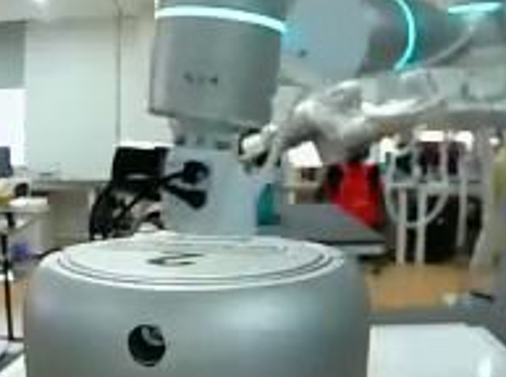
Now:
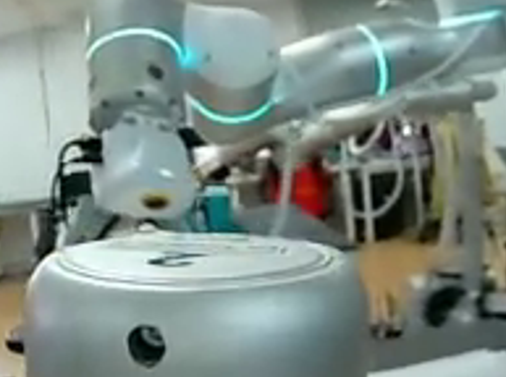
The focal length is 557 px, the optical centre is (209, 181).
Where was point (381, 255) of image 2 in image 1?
[427, 276]
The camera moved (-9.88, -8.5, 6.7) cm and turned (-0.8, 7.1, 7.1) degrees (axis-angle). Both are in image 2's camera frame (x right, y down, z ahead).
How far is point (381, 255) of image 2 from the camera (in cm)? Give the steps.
Match in image 1: (427, 276)
Lens distortion: too large to triangulate
Depth ≈ 411.2 cm
